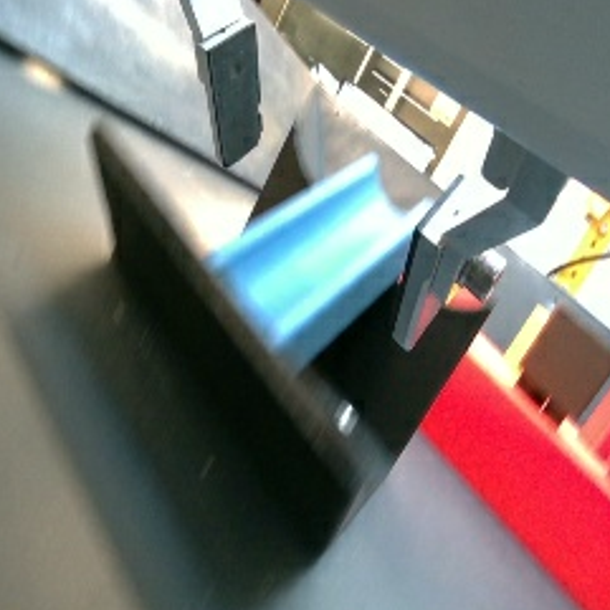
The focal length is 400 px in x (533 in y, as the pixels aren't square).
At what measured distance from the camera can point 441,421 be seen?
0.826 feet

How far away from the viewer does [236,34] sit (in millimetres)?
138

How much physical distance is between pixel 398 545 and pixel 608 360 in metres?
0.178

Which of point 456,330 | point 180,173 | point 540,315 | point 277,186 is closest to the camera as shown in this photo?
point 456,330

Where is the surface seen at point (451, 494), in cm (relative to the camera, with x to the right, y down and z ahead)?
(8.0, 7.8, 21.7)

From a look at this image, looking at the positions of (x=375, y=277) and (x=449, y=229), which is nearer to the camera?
(x=449, y=229)

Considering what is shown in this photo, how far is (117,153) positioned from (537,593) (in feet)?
0.789

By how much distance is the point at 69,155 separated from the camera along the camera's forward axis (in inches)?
7.82

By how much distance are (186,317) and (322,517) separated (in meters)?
0.059

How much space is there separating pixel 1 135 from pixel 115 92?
0.156 metres

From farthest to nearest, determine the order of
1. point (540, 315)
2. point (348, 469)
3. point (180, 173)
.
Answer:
1. point (540, 315)
2. point (180, 173)
3. point (348, 469)

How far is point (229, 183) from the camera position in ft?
1.353

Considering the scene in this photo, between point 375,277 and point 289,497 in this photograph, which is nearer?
point 289,497

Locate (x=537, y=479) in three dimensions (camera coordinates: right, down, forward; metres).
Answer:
(0.134, 0.076, 0.230)

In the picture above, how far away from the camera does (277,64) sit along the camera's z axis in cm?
56.5

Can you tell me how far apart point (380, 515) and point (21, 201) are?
16.4cm

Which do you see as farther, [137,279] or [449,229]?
[137,279]

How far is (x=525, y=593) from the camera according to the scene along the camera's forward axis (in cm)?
19.1

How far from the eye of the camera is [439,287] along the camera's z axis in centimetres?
11.6

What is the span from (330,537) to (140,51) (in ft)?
1.122

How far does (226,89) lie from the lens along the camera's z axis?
146 mm

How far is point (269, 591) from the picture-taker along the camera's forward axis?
3.84 inches

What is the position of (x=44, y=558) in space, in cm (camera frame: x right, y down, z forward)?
(-4.7, 3.4, 7.0)
